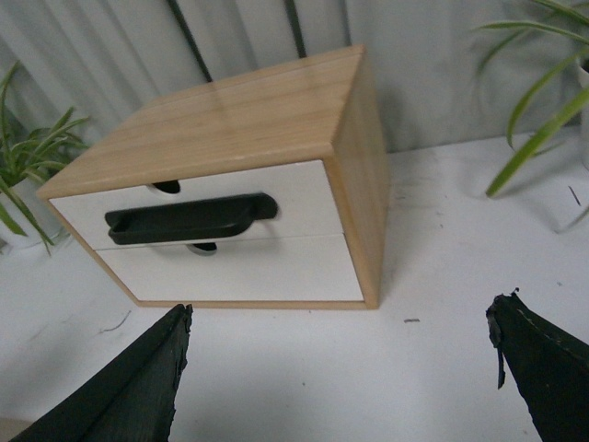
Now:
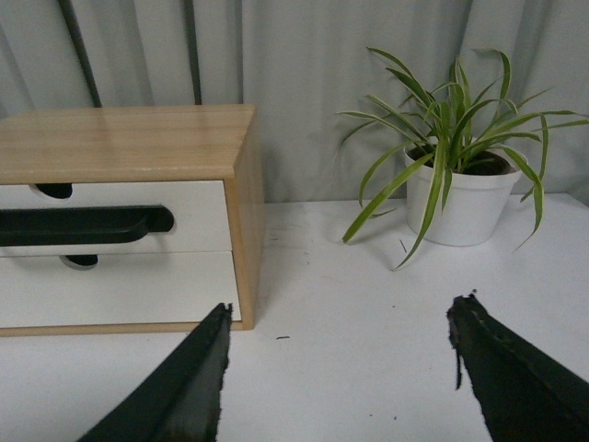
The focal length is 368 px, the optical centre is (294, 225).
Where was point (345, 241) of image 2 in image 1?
[490, 195]
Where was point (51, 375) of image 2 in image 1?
[197, 346]
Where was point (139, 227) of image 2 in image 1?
[243, 219]
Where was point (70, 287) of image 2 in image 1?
[200, 270]
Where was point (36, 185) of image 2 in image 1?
[152, 184]
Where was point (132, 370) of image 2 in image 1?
[262, 347]
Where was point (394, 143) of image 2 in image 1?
[561, 53]
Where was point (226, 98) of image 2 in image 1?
[332, 40]
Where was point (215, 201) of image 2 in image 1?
[317, 182]
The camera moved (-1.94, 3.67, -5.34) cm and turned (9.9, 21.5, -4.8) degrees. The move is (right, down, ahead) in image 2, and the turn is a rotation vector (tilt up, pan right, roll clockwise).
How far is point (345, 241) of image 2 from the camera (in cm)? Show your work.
Match in image 1: (490, 195)
Lens distortion: small
Without the rotation = (490, 195) rotated by (-9.9, -21.5, 4.8) degrees = (336, 268)
Disparity in y = 268 - 241 = 27 px
Pixels from centre = 268 - 225 = 43 px
Depth = (focal length × move down - pixels from centre × move ahead) / disparity = (368 × 3.67 - 43 × (-5.34)) / 27 = (1350.56 - (-229.62)) / 27 = 1580.18 / 27 = 58.5 cm
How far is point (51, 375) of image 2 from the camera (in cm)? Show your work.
Match in image 1: (197, 346)
Lens distortion: small
Without the rotation = (197, 346) rotated by (-9.9, -21.5, 4.8) degrees = (-11, 440)
Disparity in y = 440 - 375 = 65 px
Pixels from centre = 440 - 225 = 215 px
Depth = (focal length × move down - pixels from centre × move ahead) / disparity = (368 × 3.67 - 215 × (-5.34)) / 65 = (1350.56 - (-1148.1)) / 65 = 2498.66 / 65 = 38.4 cm
